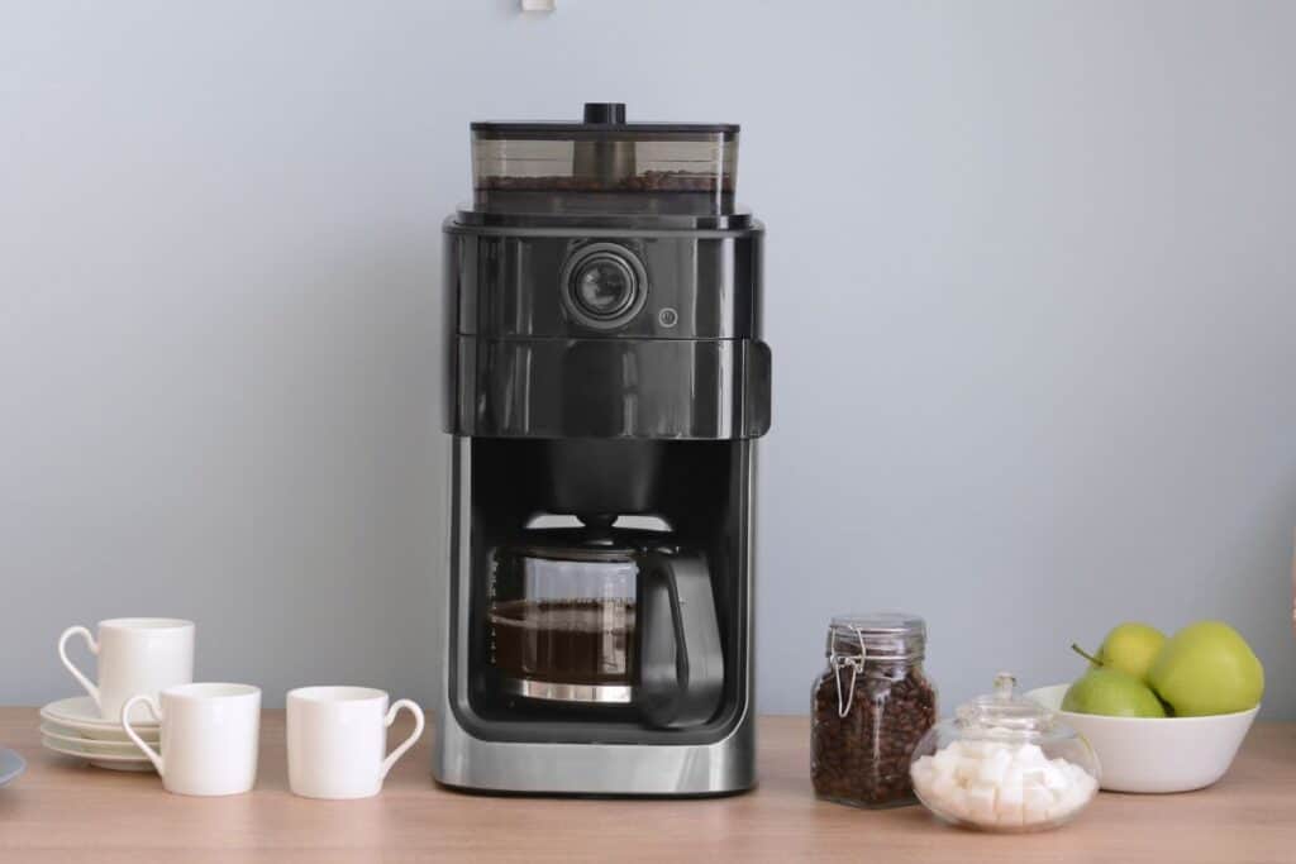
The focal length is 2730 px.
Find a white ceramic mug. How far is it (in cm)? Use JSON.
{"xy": [342, 740], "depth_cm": 165.0}
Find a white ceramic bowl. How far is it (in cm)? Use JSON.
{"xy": [1156, 746], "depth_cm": 168.7}
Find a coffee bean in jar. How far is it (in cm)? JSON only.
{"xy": [870, 709], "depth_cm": 165.5}
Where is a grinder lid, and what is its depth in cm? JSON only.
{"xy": [604, 165], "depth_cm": 168.1}
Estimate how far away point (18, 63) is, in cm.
193.9
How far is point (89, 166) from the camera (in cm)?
194.7
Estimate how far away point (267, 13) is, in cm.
194.0
